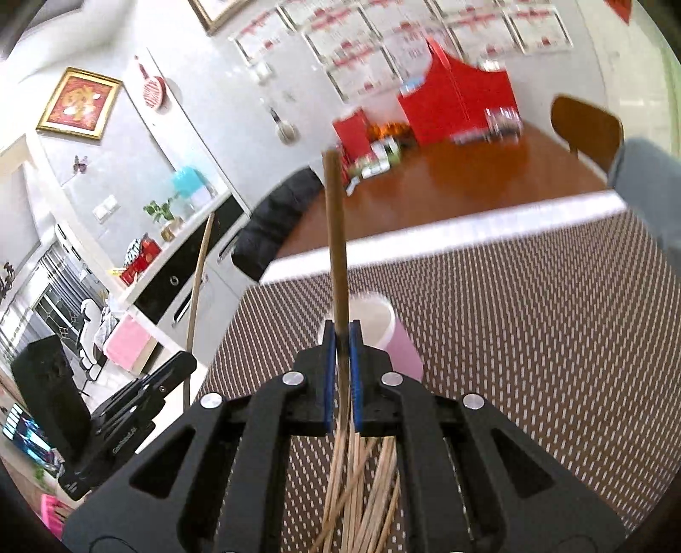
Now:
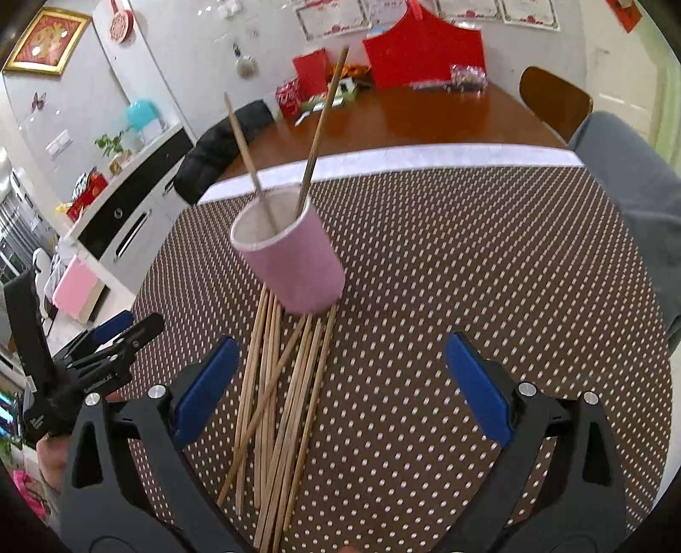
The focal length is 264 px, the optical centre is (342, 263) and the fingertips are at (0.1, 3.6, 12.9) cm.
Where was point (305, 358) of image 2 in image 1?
[391, 445]
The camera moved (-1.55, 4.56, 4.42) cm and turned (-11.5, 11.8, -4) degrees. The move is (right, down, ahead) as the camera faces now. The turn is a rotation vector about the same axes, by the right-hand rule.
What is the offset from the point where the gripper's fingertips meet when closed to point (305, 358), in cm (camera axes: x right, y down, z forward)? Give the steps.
In image 1: (391, 445)
Lens distortion: too large to triangulate
Depth ≈ 24.0 cm
Right of the camera ≈ -3.6 cm
Down from the camera ≈ 9.1 cm
From the fingertips = (right, down, depth) - fingertips = (-3.6, 9.1, 24.0) - (0.1, 3.6, 12.9) = (-3.7, 5.5, 11.1) cm
Between the fingers? no
